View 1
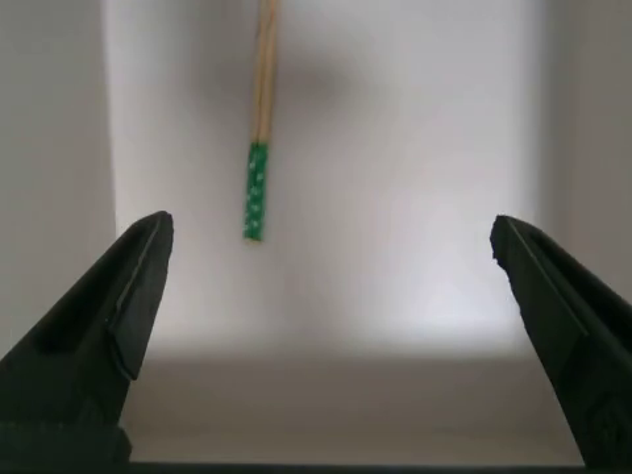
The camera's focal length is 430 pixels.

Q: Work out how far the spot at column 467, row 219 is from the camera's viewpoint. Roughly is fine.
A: ~13in
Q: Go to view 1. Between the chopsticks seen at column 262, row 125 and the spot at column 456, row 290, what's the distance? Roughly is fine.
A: ~8in
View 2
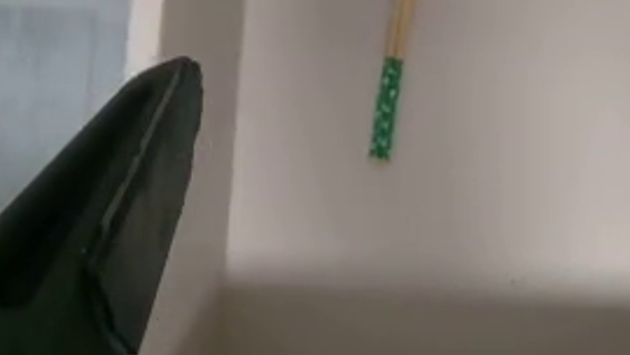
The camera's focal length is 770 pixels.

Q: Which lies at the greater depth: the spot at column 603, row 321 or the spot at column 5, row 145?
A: the spot at column 5, row 145
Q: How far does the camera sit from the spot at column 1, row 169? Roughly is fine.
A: ~40in
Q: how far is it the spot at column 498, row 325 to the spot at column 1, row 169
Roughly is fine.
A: ~28in
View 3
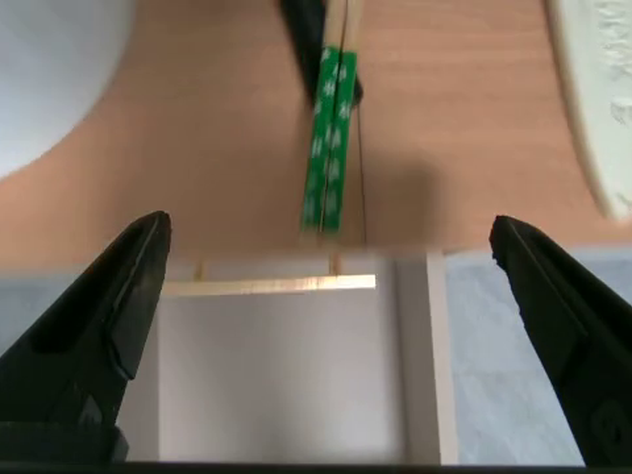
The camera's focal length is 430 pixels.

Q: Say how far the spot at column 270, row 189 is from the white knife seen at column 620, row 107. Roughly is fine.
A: ~7in
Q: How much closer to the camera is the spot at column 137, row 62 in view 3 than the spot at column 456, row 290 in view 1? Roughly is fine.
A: 6in
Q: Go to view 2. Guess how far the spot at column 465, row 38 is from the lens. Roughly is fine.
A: ~21in
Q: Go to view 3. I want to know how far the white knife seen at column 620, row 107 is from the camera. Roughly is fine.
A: ~8in
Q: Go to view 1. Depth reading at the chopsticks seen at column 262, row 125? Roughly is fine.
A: ~12in
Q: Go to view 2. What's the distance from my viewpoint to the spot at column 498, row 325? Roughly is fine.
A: ~21in
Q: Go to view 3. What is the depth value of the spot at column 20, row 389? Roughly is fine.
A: ~3in
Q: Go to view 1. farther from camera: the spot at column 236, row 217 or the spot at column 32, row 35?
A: the spot at column 236, row 217
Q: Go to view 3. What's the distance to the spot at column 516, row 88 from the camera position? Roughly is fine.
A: ~8in
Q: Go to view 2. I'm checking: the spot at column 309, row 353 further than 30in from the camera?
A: no
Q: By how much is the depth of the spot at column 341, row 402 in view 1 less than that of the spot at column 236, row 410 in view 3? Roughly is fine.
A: 9in
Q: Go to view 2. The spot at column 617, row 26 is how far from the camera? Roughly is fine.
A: ~20in
